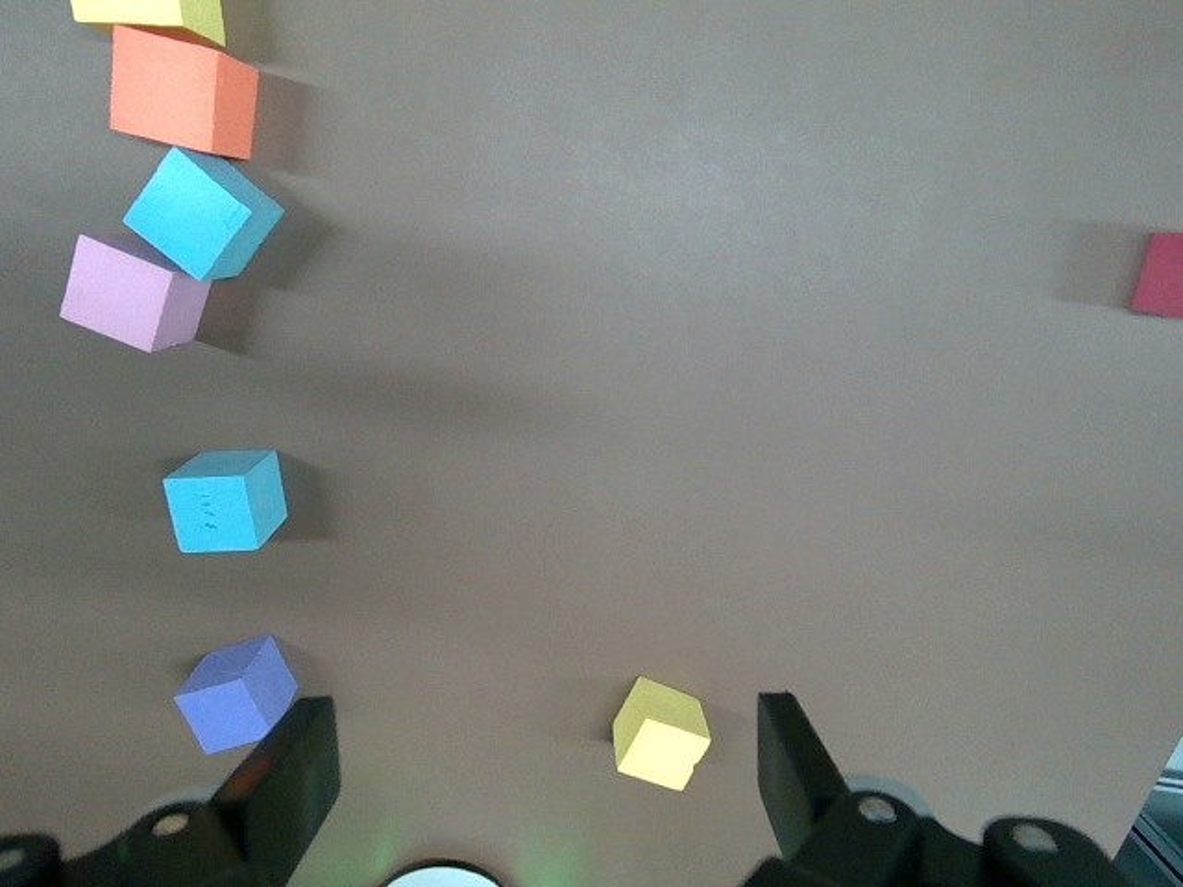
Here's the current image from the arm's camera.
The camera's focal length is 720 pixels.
[request] Which way should the camera pan to push the light blue cube near (228, 507) out of the frame as quickly as possible: left or right?
A) left
B) right
[reply] B)
[request] Suppose you tipped the photo onto its side so its top edge faced right. Which of the light blue cube near (228, 507) or the small yellow foam cube near (658, 729) would sit nearer the right edge?
A) the small yellow foam cube
B) the light blue cube
[reply] B)
[request] Which way, left or right in the image, would the small yellow foam cube near (658, 729) be shoved if the pink block near (130, 294) were pushed straight into it?
A) right
B) left
[reply] A)
[request] Poking the light blue cube near (228, 507) so it moves away from the image's vertical centre line: left or right side?
A) right
B) left
[reply] A)
[request] If a banner gradually covered the image from the bottom up, which of the small yellow foam cube near (658, 729) or the light blue block near (198, 211) would be hidden first?
A) the light blue block
B) the small yellow foam cube
[reply] B)
[request] Suppose the robot is aiming for the light blue block near (198, 211) but is positioned above the small yellow foam cube near (658, 729) by mistake. To fix this, should it move right or left?
A) left
B) right
[reply] A)
